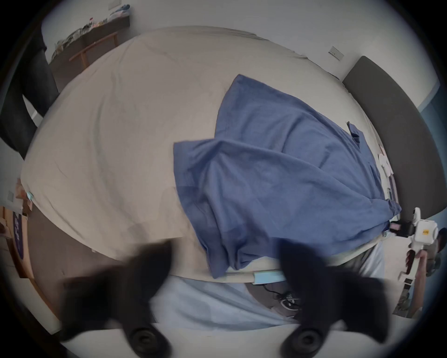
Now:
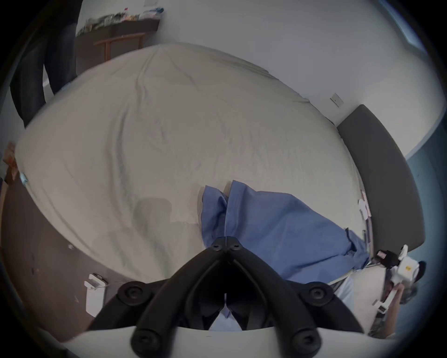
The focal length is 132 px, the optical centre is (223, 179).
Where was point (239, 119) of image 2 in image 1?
[222, 74]
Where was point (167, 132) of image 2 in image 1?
[141, 104]
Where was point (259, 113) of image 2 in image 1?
[246, 66]
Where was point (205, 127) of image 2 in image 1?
[181, 88]
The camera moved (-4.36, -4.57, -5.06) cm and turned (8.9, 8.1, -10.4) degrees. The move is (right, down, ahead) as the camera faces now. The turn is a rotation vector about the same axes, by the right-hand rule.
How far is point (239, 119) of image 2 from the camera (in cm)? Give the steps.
In image 1: (222, 74)
Lens distortion: too large to triangulate
Depth by eye ≈ 34.1 cm
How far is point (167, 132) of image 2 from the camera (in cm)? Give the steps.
In image 1: (141, 104)
Lens distortion: too large to triangulate
Depth by eye ≈ 24.1 cm
